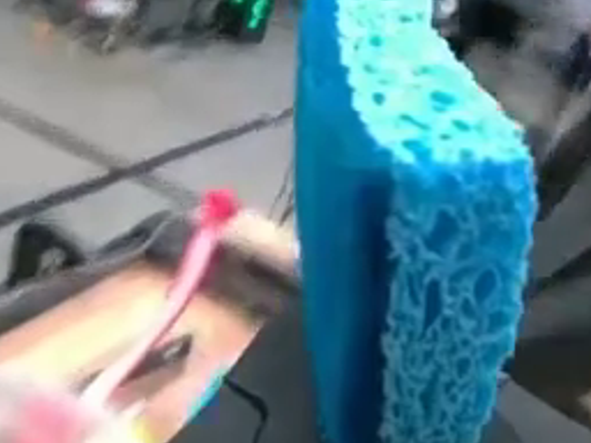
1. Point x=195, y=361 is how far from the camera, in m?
~0.58 metres.
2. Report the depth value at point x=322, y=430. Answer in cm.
~7 centimetres.
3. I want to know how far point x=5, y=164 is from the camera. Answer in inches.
~104 inches.
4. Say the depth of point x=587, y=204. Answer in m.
~0.15 metres.
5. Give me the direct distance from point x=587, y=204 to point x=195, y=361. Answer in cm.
~47 centimetres.
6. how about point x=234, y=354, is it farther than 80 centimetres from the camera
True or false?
False.
